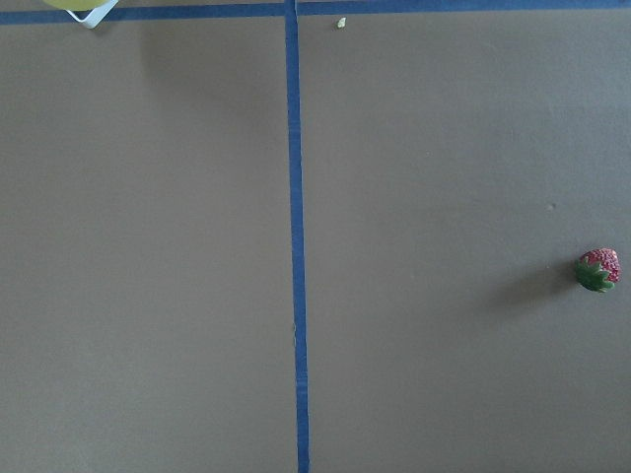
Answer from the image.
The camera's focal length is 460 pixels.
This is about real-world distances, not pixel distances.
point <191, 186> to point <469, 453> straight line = 31.7 centimeters.
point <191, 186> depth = 36.1 centimeters.
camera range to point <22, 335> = 37.1 centimeters.
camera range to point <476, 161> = 36.2 centimeters.
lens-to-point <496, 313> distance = 37.3 centimeters.
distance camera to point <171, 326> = 37.1 centimeters.
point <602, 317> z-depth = 37.4 centimeters.
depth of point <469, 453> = 38.4 centimeters.
